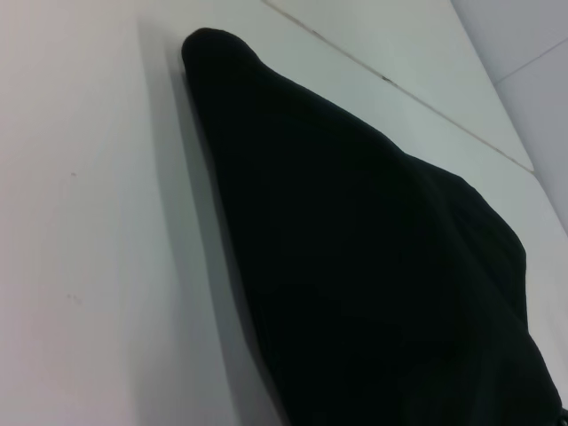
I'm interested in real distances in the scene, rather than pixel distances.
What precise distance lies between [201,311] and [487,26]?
2.913 ft

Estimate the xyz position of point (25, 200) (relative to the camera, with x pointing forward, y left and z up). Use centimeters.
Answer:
(17.0, 7.9, 0.5)

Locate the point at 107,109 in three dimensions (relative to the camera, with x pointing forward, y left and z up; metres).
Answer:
(0.216, 0.067, 0.043)

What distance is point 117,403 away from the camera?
0.530 feet

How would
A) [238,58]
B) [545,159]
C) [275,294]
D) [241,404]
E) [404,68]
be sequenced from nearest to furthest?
1. [241,404]
2. [275,294]
3. [238,58]
4. [404,68]
5. [545,159]

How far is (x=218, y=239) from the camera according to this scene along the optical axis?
0.750 feet

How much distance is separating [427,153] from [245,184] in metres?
0.298

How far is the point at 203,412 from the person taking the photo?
182mm

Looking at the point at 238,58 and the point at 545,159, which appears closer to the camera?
the point at 238,58

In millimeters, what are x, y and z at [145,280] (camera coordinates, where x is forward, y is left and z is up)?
(190, 46, -23)

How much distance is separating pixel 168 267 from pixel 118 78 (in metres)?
0.087

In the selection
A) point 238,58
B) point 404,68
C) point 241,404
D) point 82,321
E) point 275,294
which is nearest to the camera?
point 82,321

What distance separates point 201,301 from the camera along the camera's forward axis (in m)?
0.205

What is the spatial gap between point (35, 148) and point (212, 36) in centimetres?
11.6

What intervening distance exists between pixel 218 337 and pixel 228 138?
0.306 ft

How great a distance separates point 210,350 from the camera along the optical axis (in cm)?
19.7

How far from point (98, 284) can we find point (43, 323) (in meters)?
0.023

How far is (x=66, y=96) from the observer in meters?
0.203

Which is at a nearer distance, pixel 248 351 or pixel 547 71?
pixel 248 351

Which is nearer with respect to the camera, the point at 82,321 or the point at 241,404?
the point at 82,321

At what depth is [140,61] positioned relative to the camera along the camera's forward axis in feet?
0.805

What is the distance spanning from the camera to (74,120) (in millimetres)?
201

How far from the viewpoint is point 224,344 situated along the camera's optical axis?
20.4cm
